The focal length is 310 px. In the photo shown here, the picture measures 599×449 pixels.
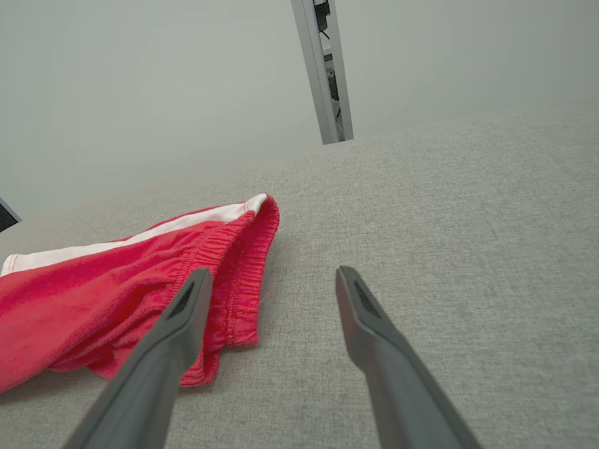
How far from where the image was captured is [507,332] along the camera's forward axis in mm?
145

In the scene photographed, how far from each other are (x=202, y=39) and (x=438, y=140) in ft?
1.64

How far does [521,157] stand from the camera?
25.5 cm

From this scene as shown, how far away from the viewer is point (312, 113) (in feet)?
2.16

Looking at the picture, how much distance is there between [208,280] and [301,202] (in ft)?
0.60

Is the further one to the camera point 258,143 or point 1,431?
point 258,143

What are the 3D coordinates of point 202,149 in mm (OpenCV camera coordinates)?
(-227, -176, 715)

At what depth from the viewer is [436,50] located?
22.60 inches

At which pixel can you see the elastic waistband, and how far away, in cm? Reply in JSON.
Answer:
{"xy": [237, 274], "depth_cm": 18.5}

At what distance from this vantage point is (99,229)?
0.35 metres

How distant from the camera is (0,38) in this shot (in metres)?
0.60

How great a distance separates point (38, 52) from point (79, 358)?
758 mm

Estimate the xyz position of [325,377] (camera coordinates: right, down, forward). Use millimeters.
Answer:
(12, 74, 145)

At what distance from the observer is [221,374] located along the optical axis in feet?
0.51

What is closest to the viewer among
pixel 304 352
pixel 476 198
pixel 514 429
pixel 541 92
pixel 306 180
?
pixel 514 429

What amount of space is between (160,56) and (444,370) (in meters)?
0.71

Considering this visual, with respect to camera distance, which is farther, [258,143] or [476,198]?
[258,143]

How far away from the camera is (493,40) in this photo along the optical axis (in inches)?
21.79
